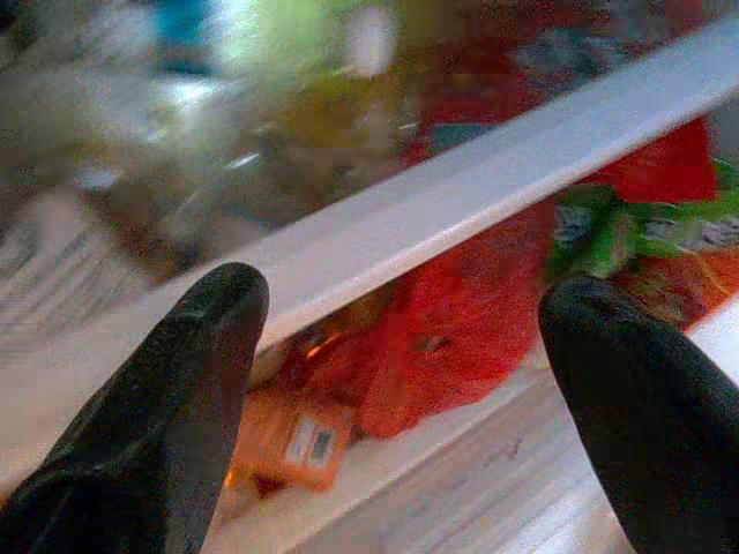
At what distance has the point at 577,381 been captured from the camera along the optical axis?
0.089m

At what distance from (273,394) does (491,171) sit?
19.7 cm

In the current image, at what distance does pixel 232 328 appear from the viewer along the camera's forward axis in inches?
3.16

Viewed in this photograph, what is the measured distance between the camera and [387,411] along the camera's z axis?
29.6 centimetres

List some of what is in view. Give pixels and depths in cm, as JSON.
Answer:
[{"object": "red bag", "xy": [463, 335], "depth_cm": 27.0}, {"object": "orange packet", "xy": [295, 434], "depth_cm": 27.8}]

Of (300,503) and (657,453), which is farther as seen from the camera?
(300,503)

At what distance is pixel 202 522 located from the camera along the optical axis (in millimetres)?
72

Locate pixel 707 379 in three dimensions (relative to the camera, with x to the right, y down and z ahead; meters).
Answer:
(0.045, 0.014, 0.063)

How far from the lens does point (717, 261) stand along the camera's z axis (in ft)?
1.089

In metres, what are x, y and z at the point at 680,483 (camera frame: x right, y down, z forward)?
(0.041, 0.027, 0.062)

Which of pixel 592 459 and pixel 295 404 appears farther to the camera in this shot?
pixel 295 404

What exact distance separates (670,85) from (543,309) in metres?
0.133

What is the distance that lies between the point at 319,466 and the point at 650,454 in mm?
241

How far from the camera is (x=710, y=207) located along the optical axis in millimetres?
289

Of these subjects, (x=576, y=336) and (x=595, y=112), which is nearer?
(x=576, y=336)

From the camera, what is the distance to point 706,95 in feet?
0.589

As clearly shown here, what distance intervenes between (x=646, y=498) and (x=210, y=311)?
0.073 metres

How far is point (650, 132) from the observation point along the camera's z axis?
17.1 centimetres
